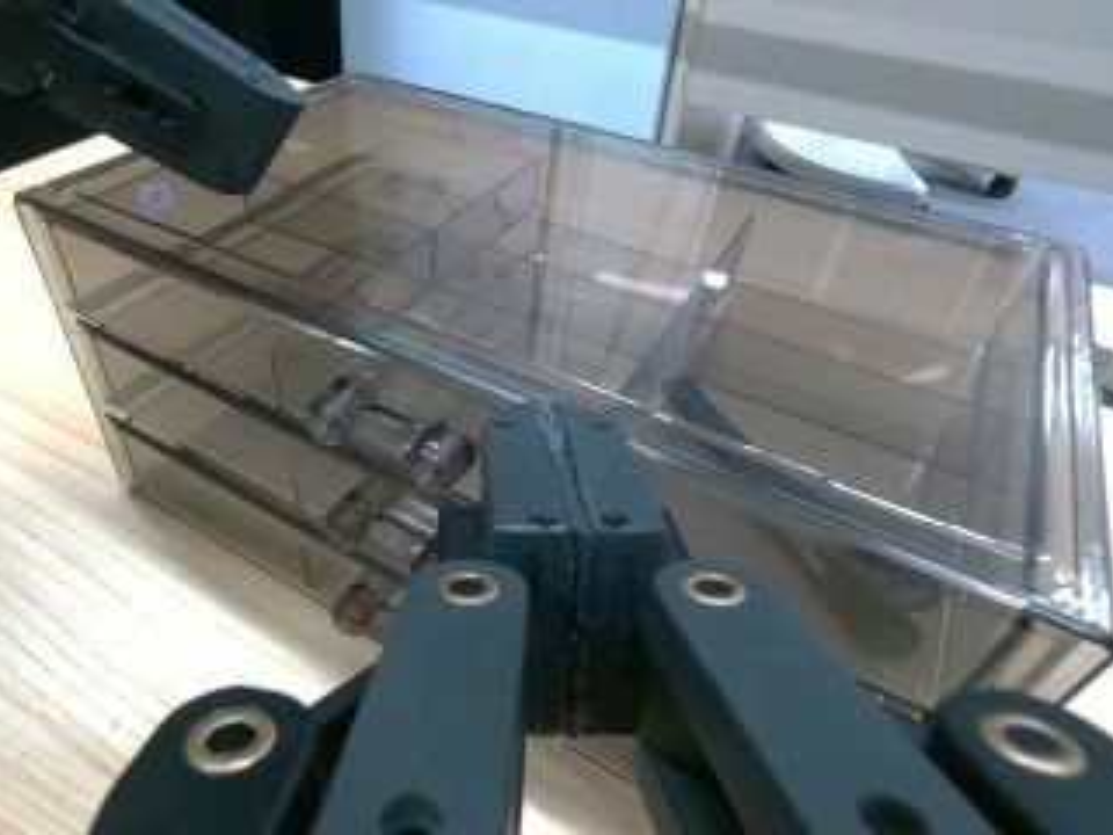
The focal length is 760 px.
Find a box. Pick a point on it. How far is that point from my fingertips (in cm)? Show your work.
Where the fingertips would meet: at (538, 461), depth ~ 11.2 cm
Box: at (471, 259), depth ~ 27.8 cm
Ahead = object depth - fingertip depth = 27.8 - 11.2 = 16.6 cm
Right of the fingertips ~ -1.2 cm
Down from the fingertips ~ -6.4 cm
Straight-line distance = sqrt(ahead**2 + right**2 + down**2) = sqrt(16.6**2 + (-1.2)**2 + (-6.4)**2) = 17.8 cm
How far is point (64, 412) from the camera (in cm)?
28.2
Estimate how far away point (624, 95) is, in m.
1.321
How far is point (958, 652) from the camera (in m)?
0.113
